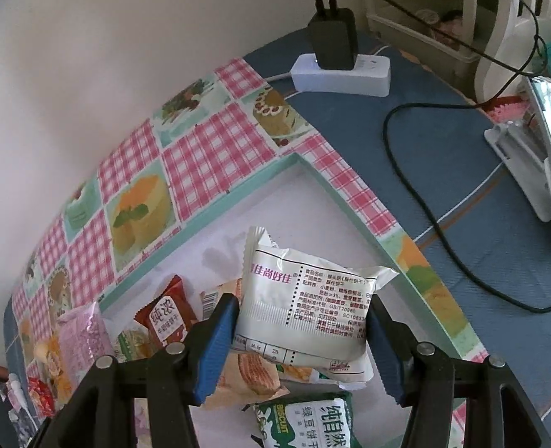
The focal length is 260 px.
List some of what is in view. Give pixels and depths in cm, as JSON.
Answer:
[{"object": "white packet", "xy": [309, 312], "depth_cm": 10.1}]

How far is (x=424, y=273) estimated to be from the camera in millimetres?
169

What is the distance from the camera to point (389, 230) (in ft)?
0.63

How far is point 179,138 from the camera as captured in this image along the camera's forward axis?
0.32 meters

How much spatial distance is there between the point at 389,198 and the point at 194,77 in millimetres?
363

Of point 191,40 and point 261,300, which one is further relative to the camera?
point 191,40

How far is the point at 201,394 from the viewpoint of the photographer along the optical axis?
6.1cm

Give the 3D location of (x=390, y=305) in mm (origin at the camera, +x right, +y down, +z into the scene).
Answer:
(83, 59, 166)

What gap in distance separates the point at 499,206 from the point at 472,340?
0.12m

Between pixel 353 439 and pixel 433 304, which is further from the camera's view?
pixel 433 304

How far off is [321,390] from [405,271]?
0.11m

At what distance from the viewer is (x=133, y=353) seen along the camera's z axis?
0.20 meters

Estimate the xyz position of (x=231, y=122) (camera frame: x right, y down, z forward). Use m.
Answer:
(-0.056, -0.126, 0.300)

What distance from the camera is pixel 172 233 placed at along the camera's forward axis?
10.37 inches

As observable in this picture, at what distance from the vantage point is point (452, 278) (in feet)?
0.52

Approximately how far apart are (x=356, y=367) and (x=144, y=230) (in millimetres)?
276

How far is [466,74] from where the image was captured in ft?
0.80
